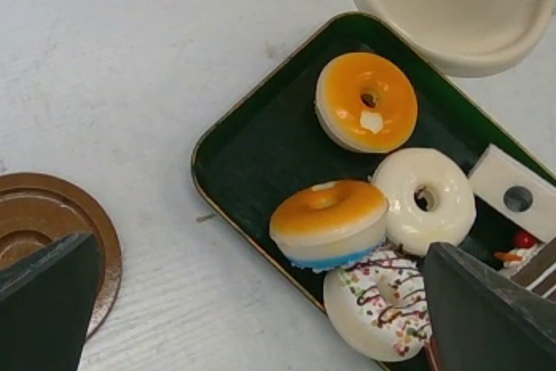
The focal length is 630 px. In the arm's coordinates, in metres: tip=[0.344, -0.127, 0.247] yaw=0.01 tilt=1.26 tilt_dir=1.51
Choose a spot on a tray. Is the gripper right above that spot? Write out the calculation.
Tray: pixel (268, 150)
Where the gripper would land: (187, 350)
Error right in the image ≈ 0.044 m
Error up in the image ≈ 0.128 m
Image right, in the arm's axes = (cos(yaw), sin(yaw)) = (cos(0.01), sin(0.01)) = (1.000, 0.010)
Image up, in the arm's axes = (-sin(yaw), cos(yaw)) = (-0.010, 1.000)
Move = error right × image right + error up × image up = 0.044 × (1.000, 0.010) + 0.128 × (-0.010, 1.000) = (0.043, 0.128) m
New position = tip + move = (0.344, -0.127) + (0.043, 0.128) = (0.387, 0.001) m
Distance to move = √(0.043² + 0.128²) = 0.135 m
Lined up (within 0.02 m)? 0.135 ≥ 0.02, so no
